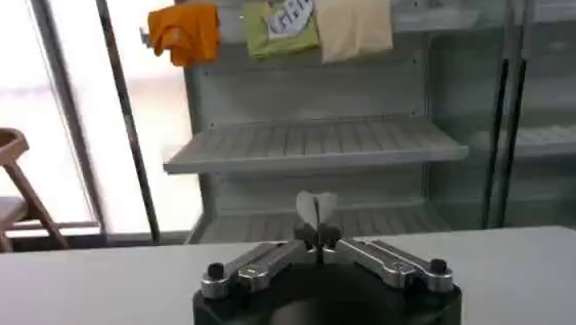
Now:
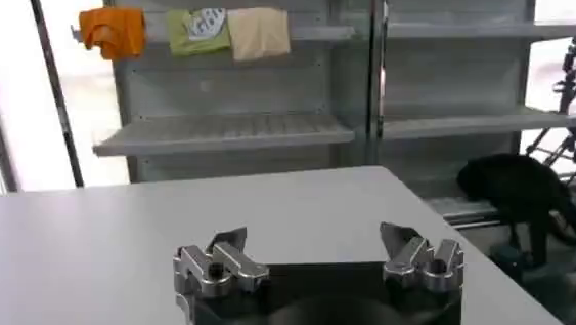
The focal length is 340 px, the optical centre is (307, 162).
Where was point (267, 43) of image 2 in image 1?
[364, 38]
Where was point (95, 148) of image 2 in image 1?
[165, 165]
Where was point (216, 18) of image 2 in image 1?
[302, 11]
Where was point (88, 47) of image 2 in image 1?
[158, 52]
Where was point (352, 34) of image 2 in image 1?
[475, 21]
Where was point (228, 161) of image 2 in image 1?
[305, 173]
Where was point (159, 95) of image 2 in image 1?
[231, 100]
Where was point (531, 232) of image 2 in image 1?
out of view
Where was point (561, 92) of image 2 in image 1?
out of view
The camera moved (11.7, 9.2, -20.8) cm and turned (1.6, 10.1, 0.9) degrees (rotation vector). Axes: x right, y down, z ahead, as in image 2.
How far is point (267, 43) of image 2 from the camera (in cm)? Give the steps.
Match in image 1: (364, 38)
Lens distortion: small
Corrected for the turn = (364, 38) rotated by (-1.6, -10.1, -0.9) degrees = (301, 50)
Parallax in x = 301 − 267 = 34 px
Pixels from centre = 301 − 307 = -6 px
Depth = (focal length × move right − pixels from centre × move ahead) / parallax = (340 × 11.7 − (-6) × (-20.8)) / 34 = (3978 − 124.8) / 34 = 3853.2 / 34 = 113.3 cm
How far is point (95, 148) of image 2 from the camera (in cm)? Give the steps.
Match in image 1: (165, 165)
Lens distortion: small
Corrected for the turn = (165, 165) rotated by (-1.6, -10.1, -0.9) degrees = (88, 178)
Parallax in y = 178 − 148 = 30 px
Pixels from centre = 178 − 162 = 16 px
Depth = (focal length × move down − pixels from centre × move ahead) / parallax = (340 × 9.2 − 16 × (-20.8)) / 30 = (3128 − (-332.8)) / 30 = 3460.8 / 30 = 115.4 cm
